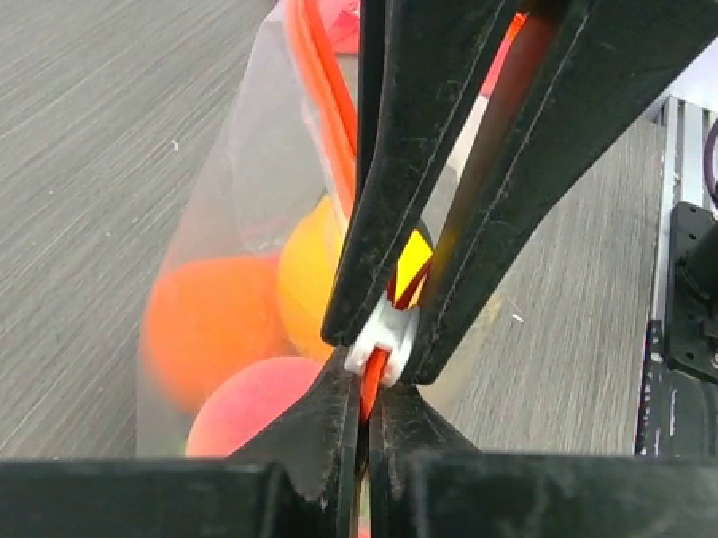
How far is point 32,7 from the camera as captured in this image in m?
0.595

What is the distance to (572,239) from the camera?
52.1 centimetres

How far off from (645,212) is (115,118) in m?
0.470

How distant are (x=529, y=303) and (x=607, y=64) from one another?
0.402 meters

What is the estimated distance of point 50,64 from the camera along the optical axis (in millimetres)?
544

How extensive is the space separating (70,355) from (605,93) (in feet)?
1.172

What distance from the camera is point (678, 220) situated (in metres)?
0.551

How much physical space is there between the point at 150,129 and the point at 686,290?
0.451 m

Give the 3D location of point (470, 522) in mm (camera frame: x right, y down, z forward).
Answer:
(6, 13, 32)

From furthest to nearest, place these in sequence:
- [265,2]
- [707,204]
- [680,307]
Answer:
[265,2] → [707,204] → [680,307]

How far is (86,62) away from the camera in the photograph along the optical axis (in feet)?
1.823

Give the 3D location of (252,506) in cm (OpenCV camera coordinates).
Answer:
(-0.6, 1.3, 3.4)

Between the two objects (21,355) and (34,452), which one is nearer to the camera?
(34,452)

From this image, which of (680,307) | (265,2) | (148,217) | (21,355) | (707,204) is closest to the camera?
(21,355)

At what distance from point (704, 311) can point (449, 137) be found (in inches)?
18.65

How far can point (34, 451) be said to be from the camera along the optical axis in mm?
325

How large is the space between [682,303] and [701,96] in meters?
0.364

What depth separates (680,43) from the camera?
7.3 cm

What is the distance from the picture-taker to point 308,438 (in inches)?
3.45

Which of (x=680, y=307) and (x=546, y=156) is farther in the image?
(x=680, y=307)

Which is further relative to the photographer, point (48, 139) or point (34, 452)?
point (48, 139)

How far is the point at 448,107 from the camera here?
0.083 m

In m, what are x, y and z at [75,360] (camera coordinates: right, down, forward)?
(-0.165, 0.053, 0.364)
